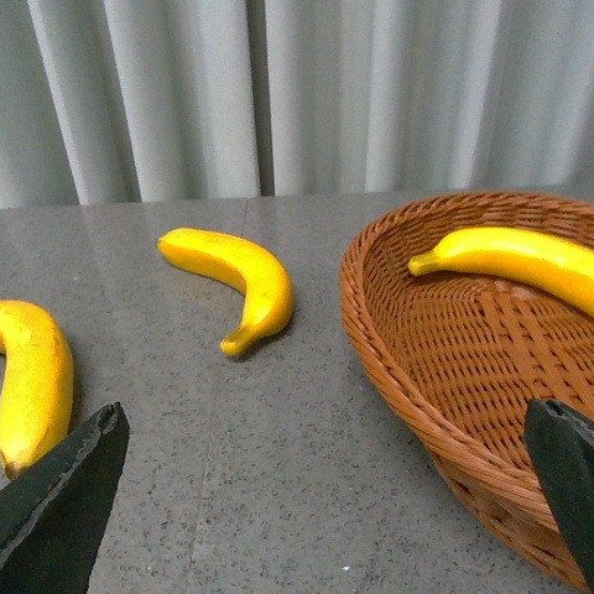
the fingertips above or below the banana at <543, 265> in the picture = Below.
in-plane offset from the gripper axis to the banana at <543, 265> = Right by 0.195 m; down by 0.089 m.
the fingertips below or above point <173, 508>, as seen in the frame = Above.
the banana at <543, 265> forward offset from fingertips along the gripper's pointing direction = 0.256 m.
